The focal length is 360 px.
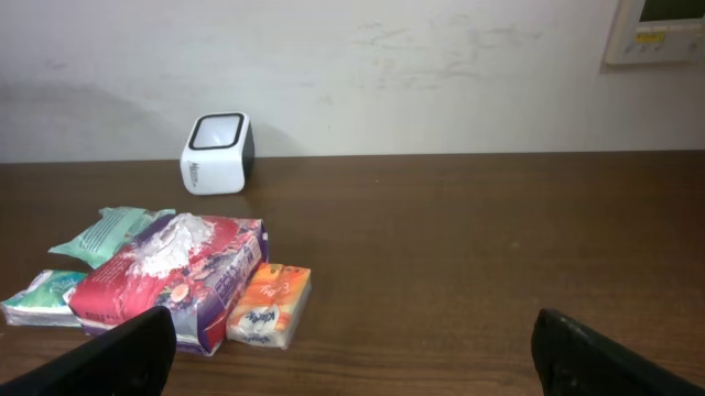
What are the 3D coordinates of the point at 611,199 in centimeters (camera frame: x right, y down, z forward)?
(34.4, 0.4, 46.4)

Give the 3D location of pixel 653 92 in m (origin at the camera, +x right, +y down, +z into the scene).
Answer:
(0.473, -0.161, 0.550)

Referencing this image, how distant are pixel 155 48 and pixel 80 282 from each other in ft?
1.404

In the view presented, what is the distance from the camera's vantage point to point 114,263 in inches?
11.83

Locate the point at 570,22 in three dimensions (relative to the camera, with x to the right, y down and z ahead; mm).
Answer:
(319, -252, 511)

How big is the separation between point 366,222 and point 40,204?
49.6 centimetres

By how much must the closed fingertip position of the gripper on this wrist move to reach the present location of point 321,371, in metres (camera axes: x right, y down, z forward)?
(-0.021, 0.098, 0.175)

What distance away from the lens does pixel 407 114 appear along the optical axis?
1.956ft

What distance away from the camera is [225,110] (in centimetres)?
61.5

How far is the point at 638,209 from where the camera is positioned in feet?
1.446

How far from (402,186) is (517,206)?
0.155 meters

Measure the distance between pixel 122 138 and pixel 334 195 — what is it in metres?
0.433

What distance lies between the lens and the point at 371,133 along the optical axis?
616 mm

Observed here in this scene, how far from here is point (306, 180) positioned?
55.6cm

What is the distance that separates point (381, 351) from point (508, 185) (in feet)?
1.098

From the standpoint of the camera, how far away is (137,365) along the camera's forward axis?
0.080m

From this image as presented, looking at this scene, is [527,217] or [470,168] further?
[470,168]

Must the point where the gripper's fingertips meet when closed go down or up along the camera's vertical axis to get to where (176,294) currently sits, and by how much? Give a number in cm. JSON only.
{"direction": "down", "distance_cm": 4.0}

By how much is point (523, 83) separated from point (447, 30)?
0.148 m

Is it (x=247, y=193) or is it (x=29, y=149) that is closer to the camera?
(x=247, y=193)

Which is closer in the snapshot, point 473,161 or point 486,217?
point 486,217

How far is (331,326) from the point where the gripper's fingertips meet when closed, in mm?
226

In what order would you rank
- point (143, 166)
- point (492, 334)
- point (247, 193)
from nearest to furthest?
point (492, 334) < point (247, 193) < point (143, 166)

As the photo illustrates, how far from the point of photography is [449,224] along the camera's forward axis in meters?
0.431

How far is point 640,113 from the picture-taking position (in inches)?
22.34

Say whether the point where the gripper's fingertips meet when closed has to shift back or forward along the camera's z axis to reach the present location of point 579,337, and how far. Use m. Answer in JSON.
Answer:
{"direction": "back", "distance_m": 0.019}

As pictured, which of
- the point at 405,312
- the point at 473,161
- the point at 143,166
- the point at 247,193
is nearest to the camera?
the point at 405,312
